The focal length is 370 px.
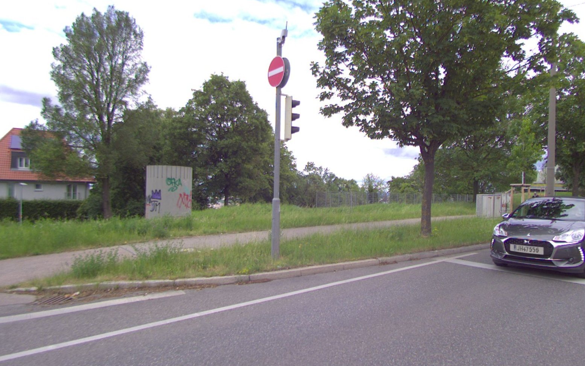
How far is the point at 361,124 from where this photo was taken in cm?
1057

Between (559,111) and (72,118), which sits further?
(72,118)

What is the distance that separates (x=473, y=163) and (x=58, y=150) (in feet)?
116

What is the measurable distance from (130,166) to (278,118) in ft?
129

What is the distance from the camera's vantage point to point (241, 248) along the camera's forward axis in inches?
290

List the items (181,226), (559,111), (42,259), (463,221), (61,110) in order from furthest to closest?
1. (61,110)
2. (559,111)
3. (463,221)
4. (181,226)
5. (42,259)

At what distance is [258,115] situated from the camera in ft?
114

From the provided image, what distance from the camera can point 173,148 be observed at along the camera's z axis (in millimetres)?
34907

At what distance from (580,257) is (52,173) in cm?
3568

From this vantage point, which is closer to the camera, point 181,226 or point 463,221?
point 181,226

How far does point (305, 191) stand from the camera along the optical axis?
6108cm

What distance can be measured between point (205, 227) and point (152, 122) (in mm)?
39092

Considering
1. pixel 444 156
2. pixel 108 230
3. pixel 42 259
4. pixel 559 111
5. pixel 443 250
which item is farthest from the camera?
pixel 444 156

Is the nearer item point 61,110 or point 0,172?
point 61,110

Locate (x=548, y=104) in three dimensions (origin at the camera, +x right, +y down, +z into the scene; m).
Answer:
(14.40, -4.27, 20.71)

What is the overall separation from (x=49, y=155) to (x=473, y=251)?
32.9 m

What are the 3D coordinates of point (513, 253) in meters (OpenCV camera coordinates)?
(4.17, 1.28, 6.92)

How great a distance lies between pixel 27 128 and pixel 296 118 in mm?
34672

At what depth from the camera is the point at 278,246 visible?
743 cm

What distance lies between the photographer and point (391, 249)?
8.31 meters

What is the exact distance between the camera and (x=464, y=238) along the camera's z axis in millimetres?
10227

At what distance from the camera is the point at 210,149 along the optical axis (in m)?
35.2

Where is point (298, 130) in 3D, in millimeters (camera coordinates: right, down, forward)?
(136, -1023, 7565)
